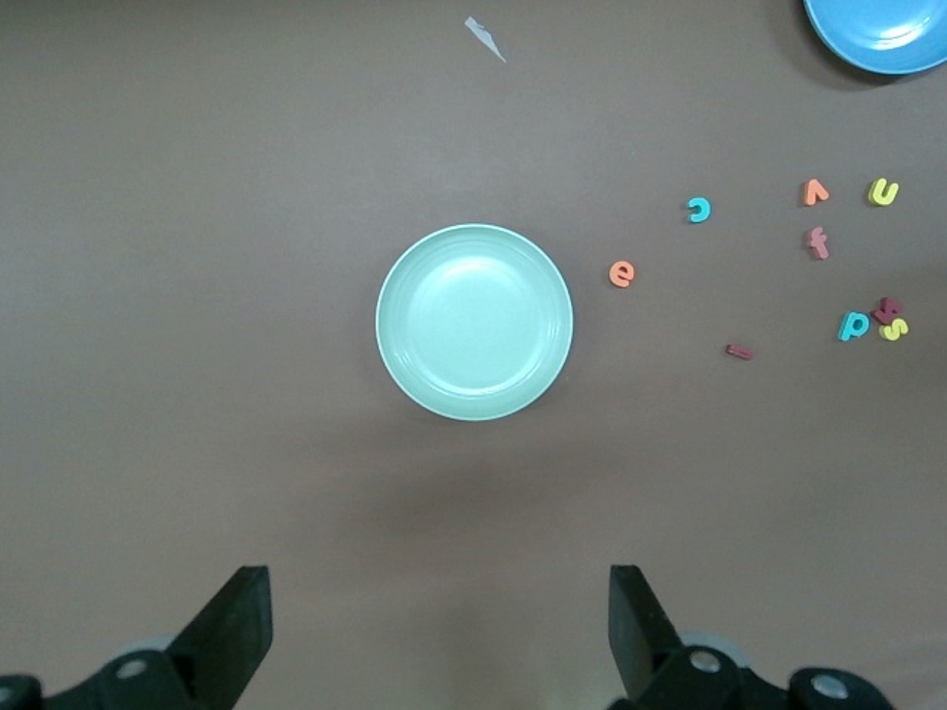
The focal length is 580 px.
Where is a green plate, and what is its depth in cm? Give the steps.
Pixel: (475, 306)
Endpoints: (376, 322), (571, 322)
Apparent span = 571 − 376 = 195 px
Physical span ≈ 19.6 cm
Depth = focal length × physical span ÷ apparent span = 580 × 19.6 ÷ 195 = 58.3 cm
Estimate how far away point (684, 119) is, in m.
0.574
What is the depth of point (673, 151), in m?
0.579
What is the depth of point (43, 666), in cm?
64.6
